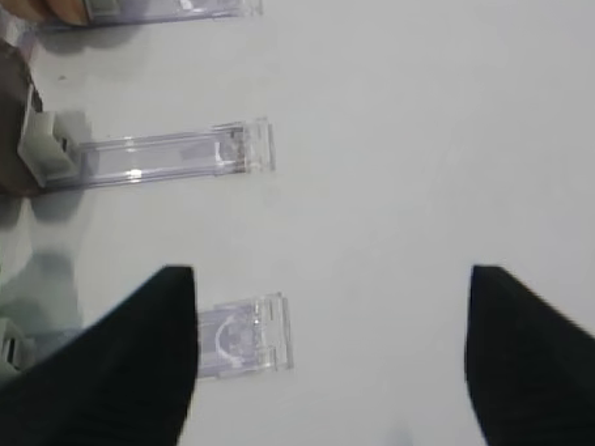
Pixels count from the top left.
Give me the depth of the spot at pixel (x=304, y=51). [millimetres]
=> Around 441 mm
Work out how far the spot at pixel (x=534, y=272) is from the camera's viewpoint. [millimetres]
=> Around 344 mm
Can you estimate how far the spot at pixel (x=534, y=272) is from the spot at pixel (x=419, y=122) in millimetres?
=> Around 121 mm
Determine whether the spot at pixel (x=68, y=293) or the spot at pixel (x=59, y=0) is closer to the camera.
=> The spot at pixel (x=68, y=293)
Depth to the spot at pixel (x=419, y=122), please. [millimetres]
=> Around 404 mm
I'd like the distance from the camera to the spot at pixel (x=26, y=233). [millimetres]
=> Around 361 mm
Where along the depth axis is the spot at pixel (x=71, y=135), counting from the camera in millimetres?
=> Around 392 mm
